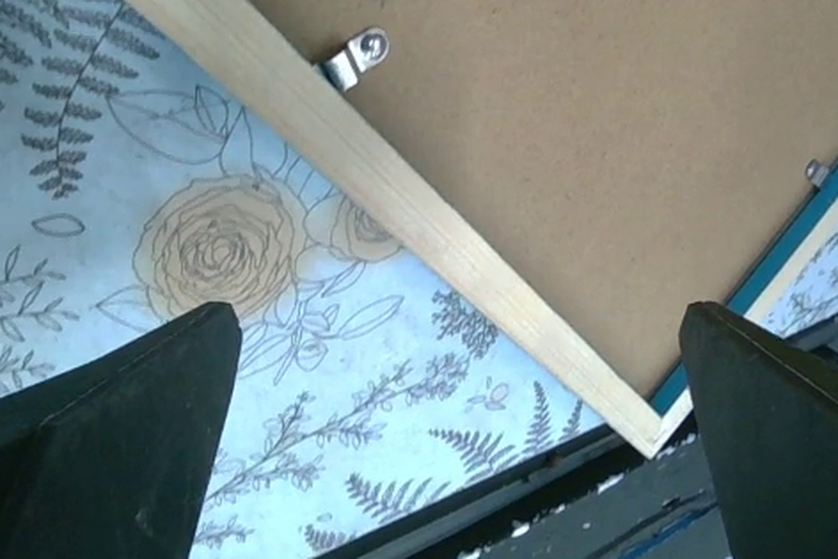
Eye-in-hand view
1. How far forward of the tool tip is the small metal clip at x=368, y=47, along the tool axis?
approximately 5.4 cm
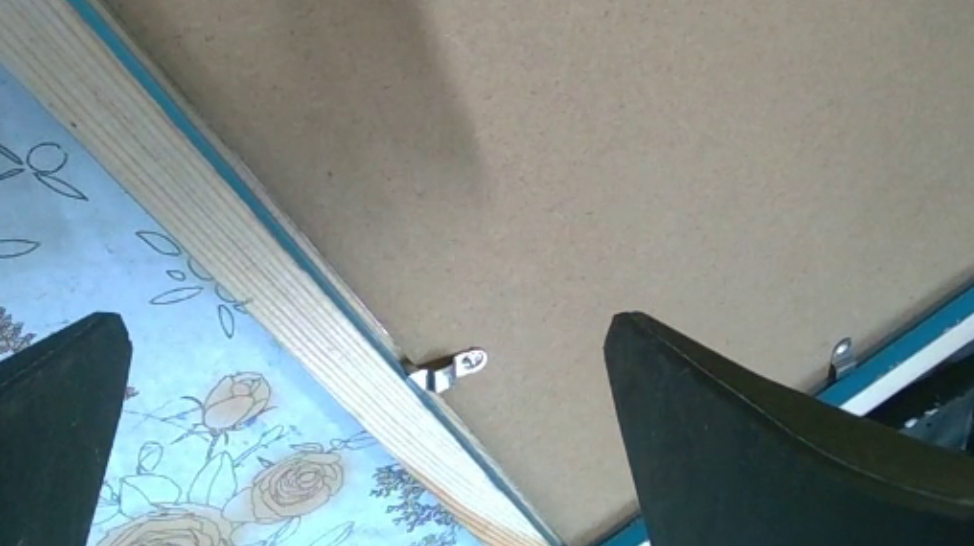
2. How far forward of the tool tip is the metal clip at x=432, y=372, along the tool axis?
approximately 2.5 cm
